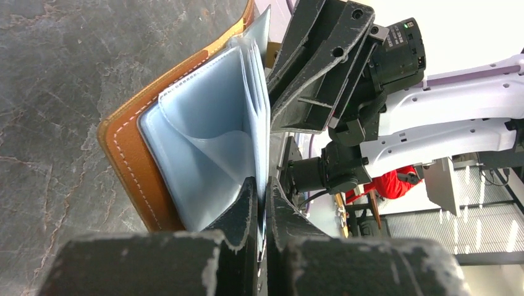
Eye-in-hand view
How far sideways must you move the gripper to be aligned with the brown leather seen at (120, 140)?
5.3 centimetres left or so.

